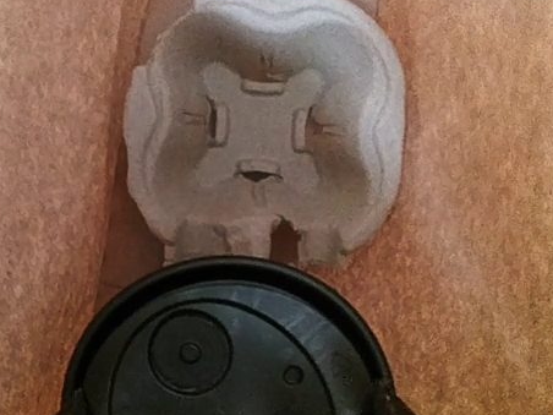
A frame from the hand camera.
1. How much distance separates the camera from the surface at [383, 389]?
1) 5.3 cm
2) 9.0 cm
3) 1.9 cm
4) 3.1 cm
2
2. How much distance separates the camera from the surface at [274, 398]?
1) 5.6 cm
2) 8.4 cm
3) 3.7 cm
2
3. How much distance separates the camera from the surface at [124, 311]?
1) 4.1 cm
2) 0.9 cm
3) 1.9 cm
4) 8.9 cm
4
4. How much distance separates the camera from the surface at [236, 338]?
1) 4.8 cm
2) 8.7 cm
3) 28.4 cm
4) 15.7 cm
2
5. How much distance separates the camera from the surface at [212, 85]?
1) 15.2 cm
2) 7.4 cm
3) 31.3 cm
1
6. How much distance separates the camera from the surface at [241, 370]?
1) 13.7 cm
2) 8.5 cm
2
